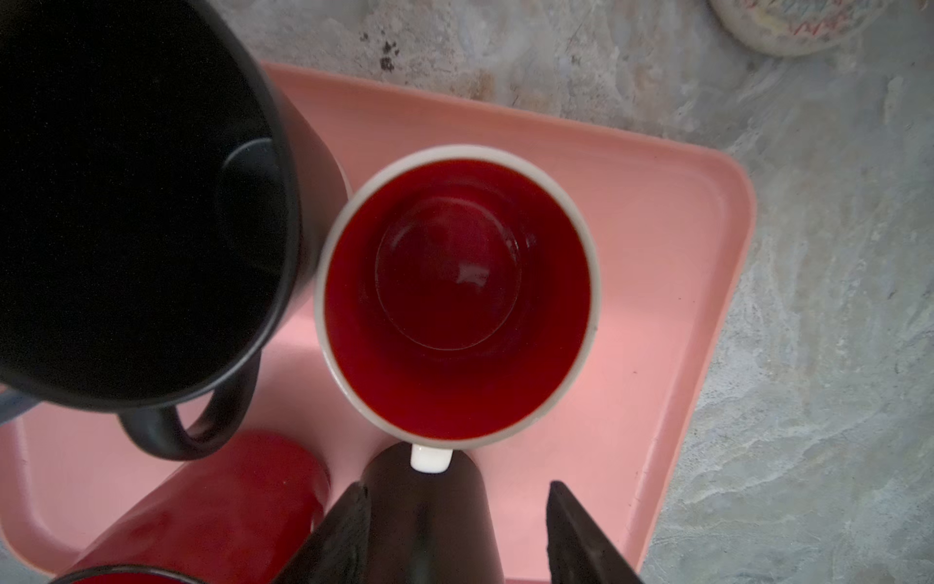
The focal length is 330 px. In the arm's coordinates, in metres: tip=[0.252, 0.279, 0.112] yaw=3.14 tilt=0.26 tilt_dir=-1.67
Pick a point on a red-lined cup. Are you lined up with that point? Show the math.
Red-lined cup: at (457, 299)
Going straight down, the gripper lands at: (442, 370)
Gap right in the picture ≈ 0.008 m
Gap up in the picture ≈ 0.041 m
Picture right, in the arm's axes = (cos(yaw), sin(yaw)) = (cos(3.14), sin(3.14)) = (-1.000, 0.002)
Picture up, in the arm's axes = (-sin(yaw), cos(yaw)) = (-0.002, -1.000)
Move = gap right × picture right + gap up × picture up = 0.008 × (-1.000, 0.002) + 0.041 × (-0.002, -1.000) = (-0.008, -0.041) m
New position = tip + move = (0.252, 0.279) + (-0.008, -0.041) = (0.244, 0.238) m
Distance to move = √((-0.008)² + (-0.041)²) = 0.042 m
Lined up (within 0.02 m)? 0.042 ≥ 0.02, so no
